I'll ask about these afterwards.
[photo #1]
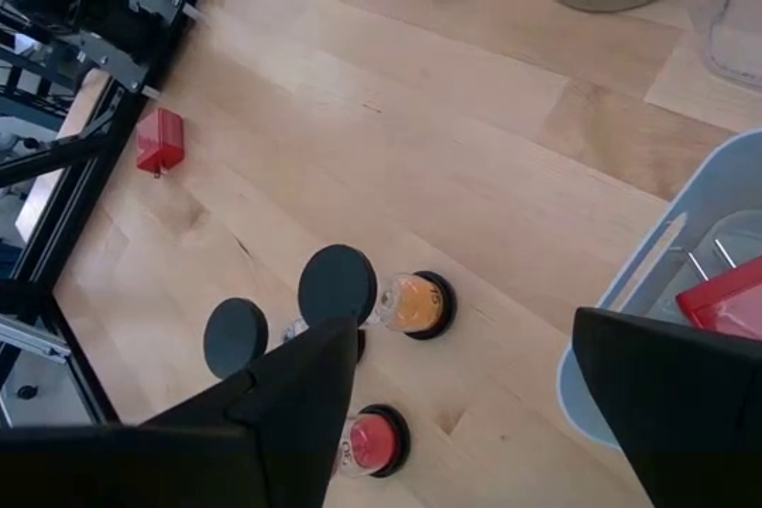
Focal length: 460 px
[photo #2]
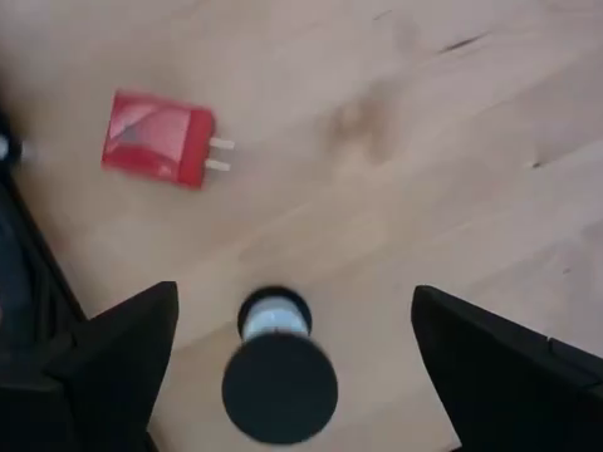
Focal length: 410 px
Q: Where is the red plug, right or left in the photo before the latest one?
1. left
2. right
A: 2
